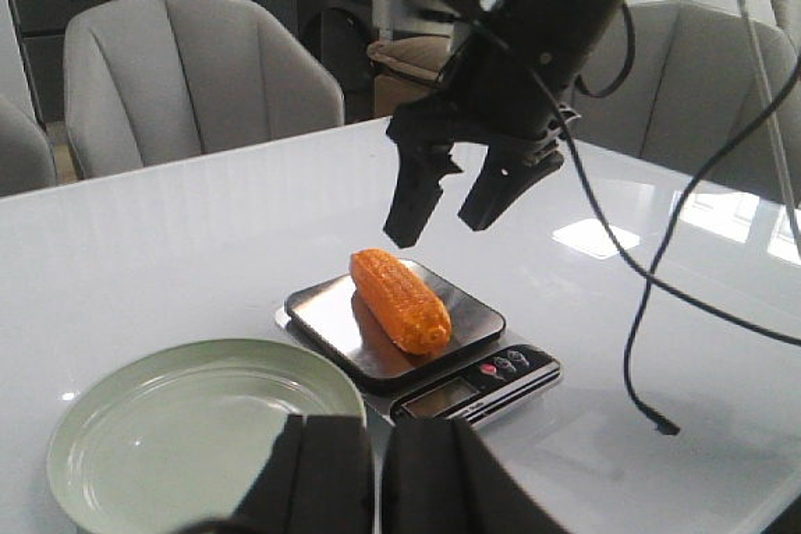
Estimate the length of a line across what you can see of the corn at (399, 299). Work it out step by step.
Actual size ~ 4.5 cm
Edge pixels: (376, 318), (423, 280)
Size in pixels = sqrt((423 - 376)**2 + (318 - 280)**2) = 60 px
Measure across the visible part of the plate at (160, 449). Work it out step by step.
Actual size ~ 19.2 cm
Edge pixels: (67, 513), (309, 351)
Size in pixels = sqrt((309 - 67)**2 + (513 - 351)**2) = 291 px
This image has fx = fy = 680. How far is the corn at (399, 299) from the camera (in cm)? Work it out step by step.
Distance = focal length * actual size / size in pixels = 680 * 4.5 / 60 = 51.0 cm
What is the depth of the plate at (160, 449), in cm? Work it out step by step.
Distance = focal length * actual size / size in pixels = 680 * 19.2 / 291 = 44.9 cm
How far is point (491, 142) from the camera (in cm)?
40.4
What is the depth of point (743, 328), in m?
0.61
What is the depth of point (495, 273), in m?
0.68
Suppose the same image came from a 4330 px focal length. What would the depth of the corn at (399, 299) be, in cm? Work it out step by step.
Distance = focal length * actual size / size in pixels = 4330 * 4.5 / 60 = 324.8 cm
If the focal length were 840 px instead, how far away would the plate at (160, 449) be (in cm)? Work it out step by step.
Distance = focal length * actual size / size in pixels = 840 * 19.2 / 291 = 55.4 cm
